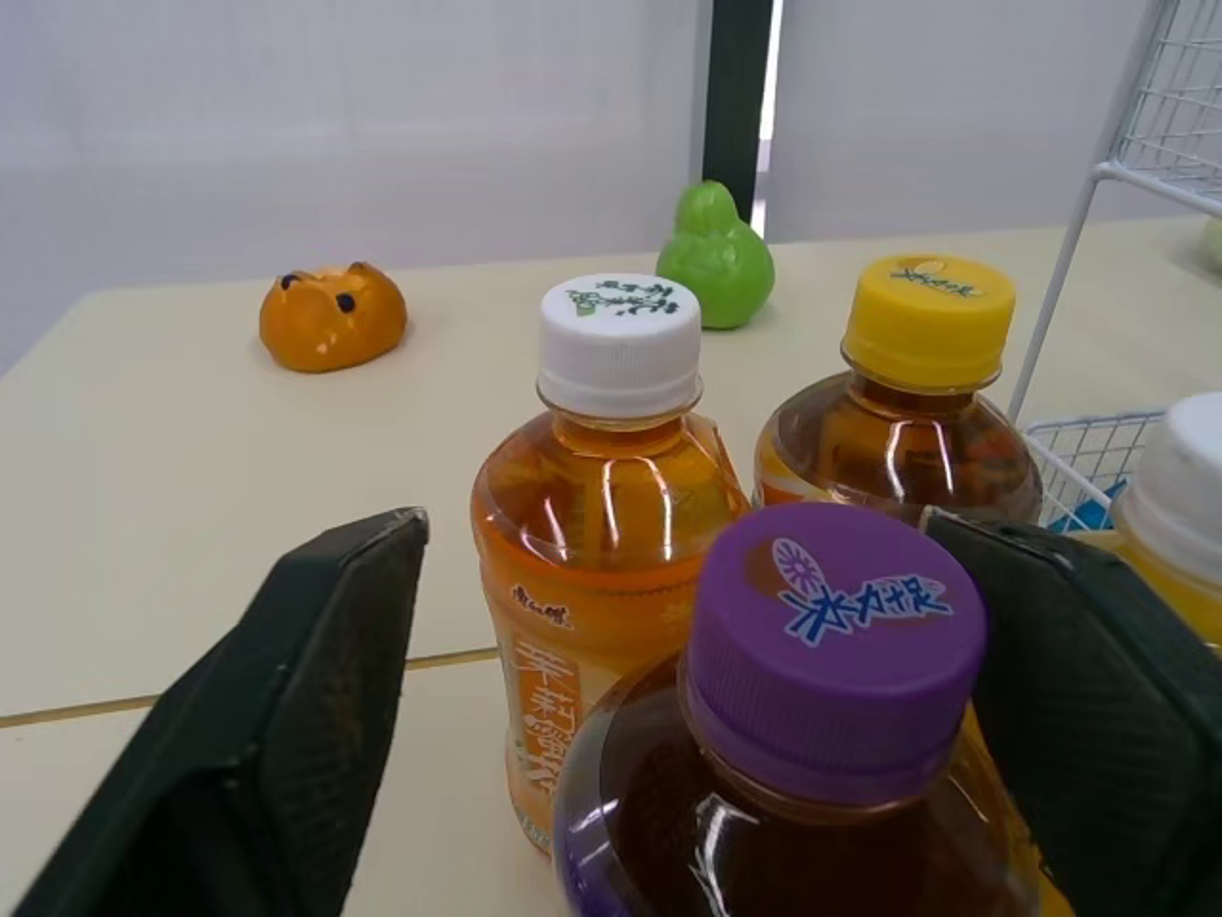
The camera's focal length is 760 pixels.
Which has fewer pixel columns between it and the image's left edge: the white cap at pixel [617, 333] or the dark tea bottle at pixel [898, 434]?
The white cap
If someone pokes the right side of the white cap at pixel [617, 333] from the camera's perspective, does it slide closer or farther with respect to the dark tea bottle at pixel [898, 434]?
Farther
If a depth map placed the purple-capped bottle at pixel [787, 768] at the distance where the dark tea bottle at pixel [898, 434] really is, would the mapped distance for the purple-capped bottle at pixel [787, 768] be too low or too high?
Too high
